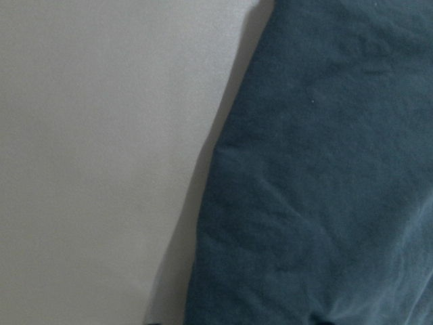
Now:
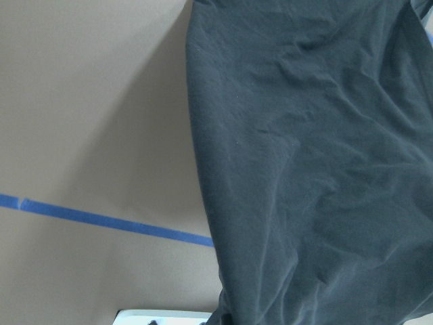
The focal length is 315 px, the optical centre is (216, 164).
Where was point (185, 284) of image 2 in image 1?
out of view
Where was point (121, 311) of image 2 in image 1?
out of view
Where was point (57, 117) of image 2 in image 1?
[21, 207]
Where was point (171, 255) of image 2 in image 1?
out of view
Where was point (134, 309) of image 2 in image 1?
out of view
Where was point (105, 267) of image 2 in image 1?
out of view
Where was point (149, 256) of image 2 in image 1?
out of view
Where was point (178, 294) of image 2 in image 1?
out of view
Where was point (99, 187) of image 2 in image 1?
out of view
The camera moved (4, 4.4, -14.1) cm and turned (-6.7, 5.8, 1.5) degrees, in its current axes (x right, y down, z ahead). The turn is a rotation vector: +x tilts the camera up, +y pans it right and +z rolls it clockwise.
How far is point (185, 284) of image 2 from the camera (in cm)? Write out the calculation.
Match in image 1: out of view, so can't triangulate
Depth by eye: about 33.9 cm
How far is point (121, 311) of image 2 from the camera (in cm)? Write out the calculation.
Match in image 1: out of view, so can't triangulate
Depth by eye: about 30.9 cm
